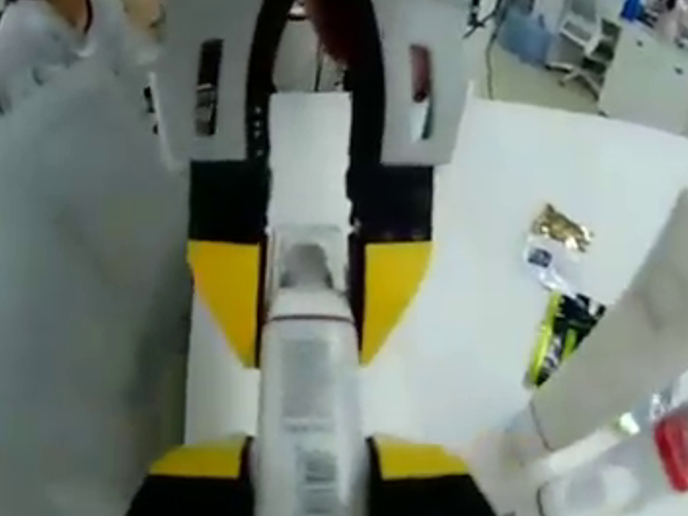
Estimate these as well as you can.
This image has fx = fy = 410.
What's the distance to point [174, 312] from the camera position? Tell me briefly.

Point [174, 312] appears at a camera distance of 28.8 cm.

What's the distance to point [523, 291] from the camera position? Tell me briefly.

Point [523, 291] appears at a camera distance of 32.6 cm.

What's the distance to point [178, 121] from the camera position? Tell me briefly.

Point [178, 121] appears at a camera distance of 9.9 cm.

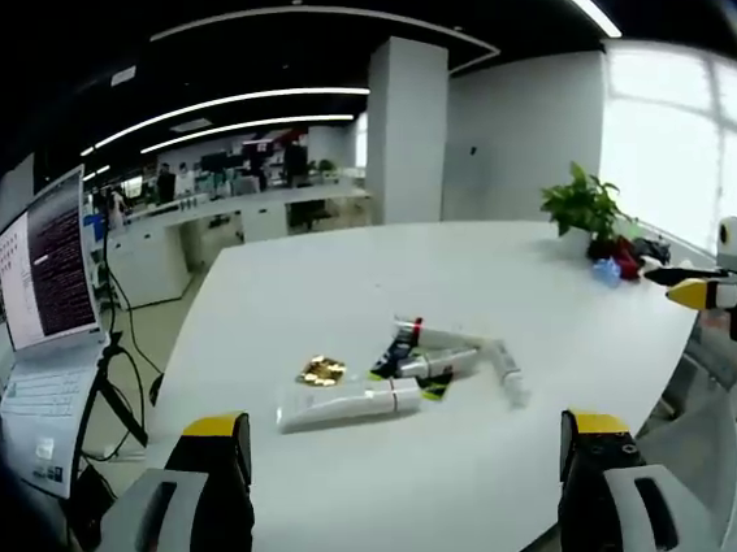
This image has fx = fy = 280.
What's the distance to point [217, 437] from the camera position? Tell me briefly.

Point [217, 437] appears at a camera distance of 7.8 cm.

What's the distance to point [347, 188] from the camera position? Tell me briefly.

Point [347, 188] appears at a camera distance of 287.6 cm.

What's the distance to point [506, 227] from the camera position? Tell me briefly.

Point [506, 227] appears at a camera distance of 128.7 cm.

